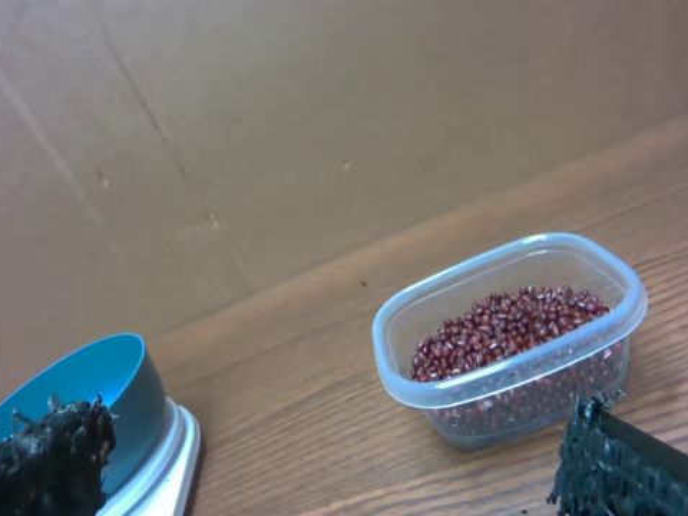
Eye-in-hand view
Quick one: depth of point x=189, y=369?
About 54.2 centimetres

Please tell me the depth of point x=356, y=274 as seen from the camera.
About 57.1 centimetres

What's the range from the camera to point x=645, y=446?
About 7.4 centimetres

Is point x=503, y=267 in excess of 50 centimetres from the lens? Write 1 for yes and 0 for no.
0

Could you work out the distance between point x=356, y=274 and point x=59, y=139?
About 40.2 centimetres

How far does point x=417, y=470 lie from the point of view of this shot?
About 30.0 centimetres

